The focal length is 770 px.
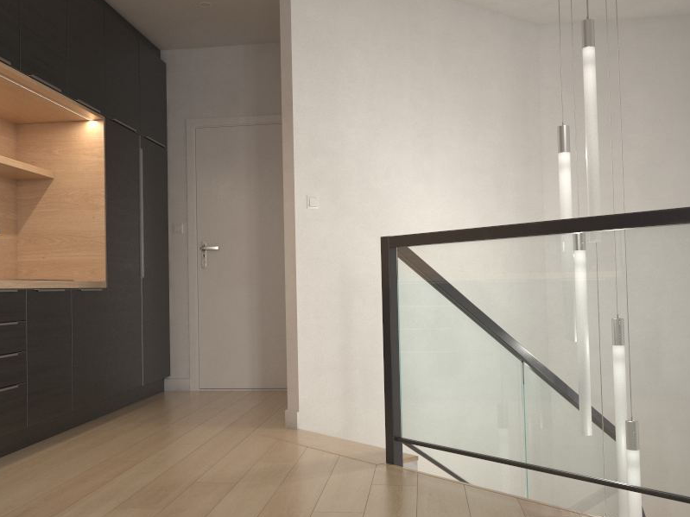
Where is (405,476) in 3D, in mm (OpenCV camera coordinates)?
(247, 894, 3160)

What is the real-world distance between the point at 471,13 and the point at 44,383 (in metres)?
3.63

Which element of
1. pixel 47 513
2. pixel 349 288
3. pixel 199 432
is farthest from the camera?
pixel 349 288

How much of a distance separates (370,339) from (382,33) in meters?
1.89

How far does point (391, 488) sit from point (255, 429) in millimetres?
1445

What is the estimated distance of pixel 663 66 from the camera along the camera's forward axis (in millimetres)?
5663

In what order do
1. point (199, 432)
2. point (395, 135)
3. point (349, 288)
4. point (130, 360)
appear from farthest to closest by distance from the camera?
1. point (130, 360)
2. point (395, 135)
3. point (349, 288)
4. point (199, 432)

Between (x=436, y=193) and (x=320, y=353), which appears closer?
(x=320, y=353)

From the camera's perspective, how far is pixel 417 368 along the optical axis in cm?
328

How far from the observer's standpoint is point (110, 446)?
3823 mm

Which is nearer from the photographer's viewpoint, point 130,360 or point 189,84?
point 130,360

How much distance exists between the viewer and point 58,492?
2.96 metres

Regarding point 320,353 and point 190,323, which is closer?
point 320,353

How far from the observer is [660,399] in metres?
2.45

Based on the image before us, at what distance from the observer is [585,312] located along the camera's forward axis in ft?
8.71

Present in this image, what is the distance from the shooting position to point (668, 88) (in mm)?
5652

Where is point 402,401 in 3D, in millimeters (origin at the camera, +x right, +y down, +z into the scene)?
(251, 624, 3347)

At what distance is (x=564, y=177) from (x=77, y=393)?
2927 millimetres

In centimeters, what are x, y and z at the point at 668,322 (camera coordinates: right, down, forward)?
(101, 20, 243)

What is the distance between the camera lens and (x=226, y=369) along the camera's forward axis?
19.4 feet

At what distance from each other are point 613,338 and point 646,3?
3.66 metres

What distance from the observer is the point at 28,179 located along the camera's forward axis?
483cm

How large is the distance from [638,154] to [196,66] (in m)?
3.41
